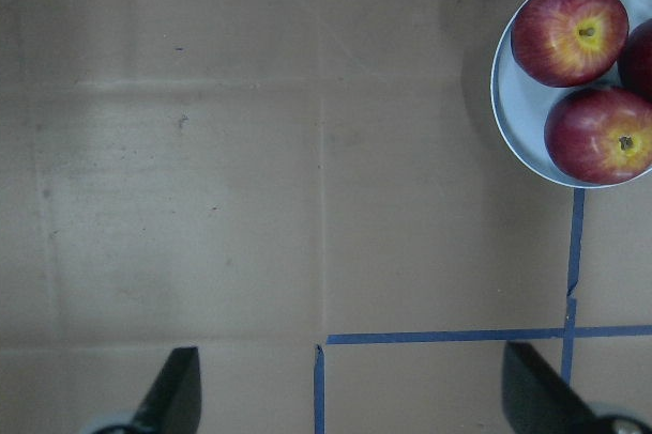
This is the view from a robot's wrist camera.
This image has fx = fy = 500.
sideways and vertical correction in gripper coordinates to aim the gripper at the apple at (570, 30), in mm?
right: 170mm, then up: 143mm
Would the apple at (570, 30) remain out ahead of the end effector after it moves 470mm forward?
no
